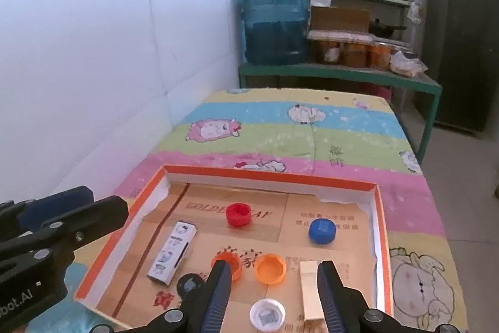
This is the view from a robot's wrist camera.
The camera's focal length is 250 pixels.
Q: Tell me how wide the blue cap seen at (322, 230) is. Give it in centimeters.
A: approx. 3.0 cm
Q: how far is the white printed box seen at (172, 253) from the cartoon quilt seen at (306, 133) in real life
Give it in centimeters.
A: approx. 32.8 cm
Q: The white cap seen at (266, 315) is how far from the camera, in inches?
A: approx. 8.3 in
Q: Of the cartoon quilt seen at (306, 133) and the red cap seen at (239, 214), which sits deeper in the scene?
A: the cartoon quilt
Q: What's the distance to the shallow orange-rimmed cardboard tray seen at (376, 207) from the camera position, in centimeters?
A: approx. 28.6 cm
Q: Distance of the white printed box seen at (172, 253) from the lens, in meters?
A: approx. 0.253 m
